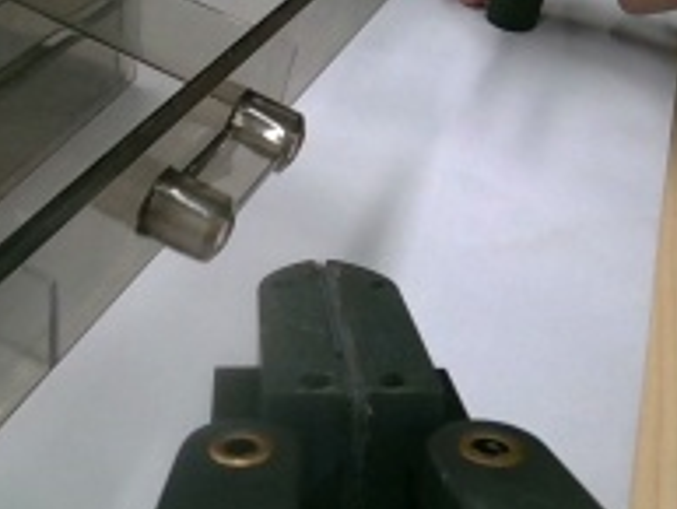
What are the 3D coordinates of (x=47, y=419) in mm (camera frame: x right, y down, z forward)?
(-66, 37, 165)

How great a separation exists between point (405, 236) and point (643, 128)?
139 mm

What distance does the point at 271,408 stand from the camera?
7.9 cm

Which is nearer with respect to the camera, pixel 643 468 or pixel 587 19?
pixel 643 468

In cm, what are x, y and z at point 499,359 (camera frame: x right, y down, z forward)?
(4.3, 2.9, 21.3)

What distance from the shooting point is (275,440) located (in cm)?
7.1

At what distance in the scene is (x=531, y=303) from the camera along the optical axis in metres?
0.23

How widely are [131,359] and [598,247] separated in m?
0.16

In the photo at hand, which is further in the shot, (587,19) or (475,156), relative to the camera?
(587,19)

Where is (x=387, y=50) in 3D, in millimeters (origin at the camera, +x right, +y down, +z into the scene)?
(19, -84, 323)

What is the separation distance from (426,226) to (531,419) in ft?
0.24

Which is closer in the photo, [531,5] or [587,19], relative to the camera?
[531,5]

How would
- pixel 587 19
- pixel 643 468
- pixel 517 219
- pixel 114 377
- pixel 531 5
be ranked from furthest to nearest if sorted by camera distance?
pixel 587 19
pixel 531 5
pixel 517 219
pixel 643 468
pixel 114 377

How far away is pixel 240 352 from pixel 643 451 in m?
0.11

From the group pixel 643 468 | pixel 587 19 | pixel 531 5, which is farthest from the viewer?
pixel 587 19

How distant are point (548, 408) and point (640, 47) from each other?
0.24 meters

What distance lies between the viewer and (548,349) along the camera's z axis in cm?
22.1

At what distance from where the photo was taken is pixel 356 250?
0.758 ft

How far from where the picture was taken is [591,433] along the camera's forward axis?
203mm

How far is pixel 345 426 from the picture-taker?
80 mm

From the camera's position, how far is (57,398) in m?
0.17

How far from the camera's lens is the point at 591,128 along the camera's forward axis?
0.32 meters

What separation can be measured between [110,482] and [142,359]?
0.03 meters
